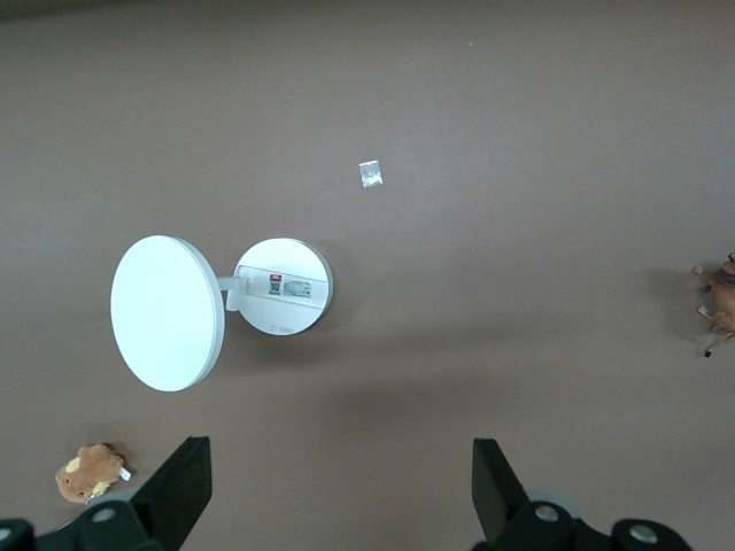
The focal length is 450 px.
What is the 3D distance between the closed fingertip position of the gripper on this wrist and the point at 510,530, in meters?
0.08

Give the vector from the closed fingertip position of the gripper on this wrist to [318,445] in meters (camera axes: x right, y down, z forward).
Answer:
(-0.059, 0.156, 0.422)

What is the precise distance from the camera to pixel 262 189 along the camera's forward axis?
1.833 ft

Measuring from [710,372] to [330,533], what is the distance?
527 mm

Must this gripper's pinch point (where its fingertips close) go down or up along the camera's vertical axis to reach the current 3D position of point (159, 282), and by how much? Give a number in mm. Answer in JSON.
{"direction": "up", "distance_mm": 60}

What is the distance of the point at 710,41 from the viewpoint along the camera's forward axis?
506mm

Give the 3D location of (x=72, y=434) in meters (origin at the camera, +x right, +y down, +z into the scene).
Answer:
(-0.412, 0.213, 0.609)

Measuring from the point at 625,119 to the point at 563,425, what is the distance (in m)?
0.38

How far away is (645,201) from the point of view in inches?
20.78

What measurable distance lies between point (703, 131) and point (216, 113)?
584 millimetres

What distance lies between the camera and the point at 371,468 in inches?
22.97

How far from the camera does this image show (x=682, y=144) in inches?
20.41

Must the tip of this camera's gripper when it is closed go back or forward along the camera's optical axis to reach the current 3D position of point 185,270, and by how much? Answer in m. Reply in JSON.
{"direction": "forward", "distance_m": 0.159}

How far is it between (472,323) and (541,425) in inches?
6.24

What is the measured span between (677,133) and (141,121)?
0.65 meters

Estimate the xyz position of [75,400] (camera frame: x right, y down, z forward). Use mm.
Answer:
(-405, 164, 604)

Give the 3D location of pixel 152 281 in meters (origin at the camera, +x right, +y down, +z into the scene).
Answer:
(-0.166, 0.001, 0.336)

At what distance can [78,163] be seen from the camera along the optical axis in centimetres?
57.2

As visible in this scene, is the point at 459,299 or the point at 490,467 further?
the point at 459,299

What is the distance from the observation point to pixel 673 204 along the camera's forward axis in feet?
1.73

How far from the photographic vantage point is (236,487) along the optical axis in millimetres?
600

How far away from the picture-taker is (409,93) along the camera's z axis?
1.755 ft

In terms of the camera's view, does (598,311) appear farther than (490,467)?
Yes

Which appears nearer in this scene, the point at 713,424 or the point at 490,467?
the point at 490,467

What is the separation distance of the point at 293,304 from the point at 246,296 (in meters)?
0.06
